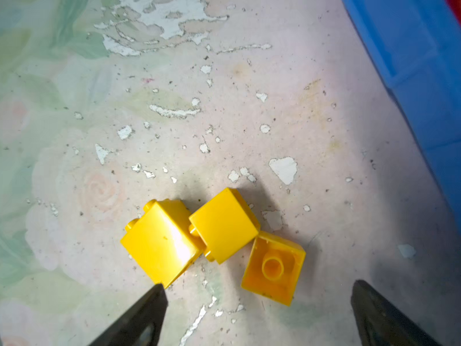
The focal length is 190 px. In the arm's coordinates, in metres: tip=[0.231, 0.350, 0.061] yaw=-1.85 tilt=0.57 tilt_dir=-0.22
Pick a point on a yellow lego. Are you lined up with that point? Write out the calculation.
Yellow lego: pixel (272, 274)
Going straight down, the gripper lands at: (256, 270)
Error right in the picture ≈ 0.010 m
Error up in the picture ≈ -0.001 m
Picture right, in the arm's axes = (cos(yaw), sin(yaw)) = (cos(-1.85), sin(-1.85)) = (-0.276, -0.961)
Picture up, in the arm's axes = (-sin(yaw), cos(yaw)) = (0.961, -0.276)
Move = error right × picture right + error up × picture up = 0.010 × (-0.276, -0.961) + (-0.001) × (0.961, -0.276) = (-0.004, -0.009) m
Target = tip + move = (0.231, 0.350) + (-0.004, -0.009) = (0.227, 0.341) m
Length of the move = √((-0.004)² + (-0.009)²) = 0.010 m
Lined up (within 0.02 m)? 0.010 < 0.02, so yes
